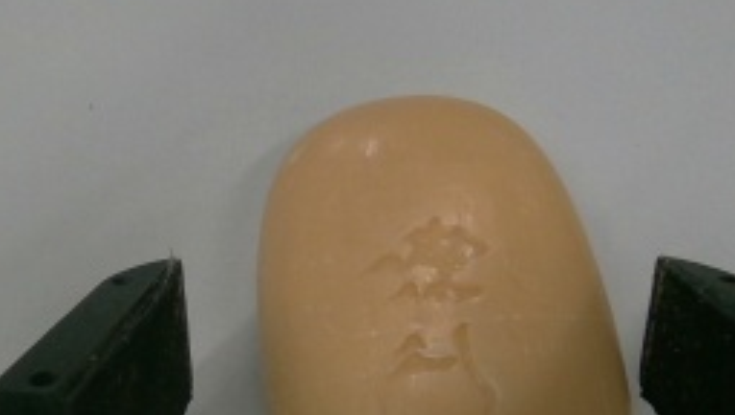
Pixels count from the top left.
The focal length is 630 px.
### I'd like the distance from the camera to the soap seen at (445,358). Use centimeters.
9.0 centimeters from the camera.

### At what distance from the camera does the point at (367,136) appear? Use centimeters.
I'd say 11.0 centimeters.

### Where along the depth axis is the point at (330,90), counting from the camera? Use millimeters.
Depth: 142 millimeters.

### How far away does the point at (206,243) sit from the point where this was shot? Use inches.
Approximately 4.9 inches.

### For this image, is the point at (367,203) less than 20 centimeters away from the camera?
yes

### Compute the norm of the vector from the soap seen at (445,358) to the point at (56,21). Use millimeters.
I get 124 millimeters.

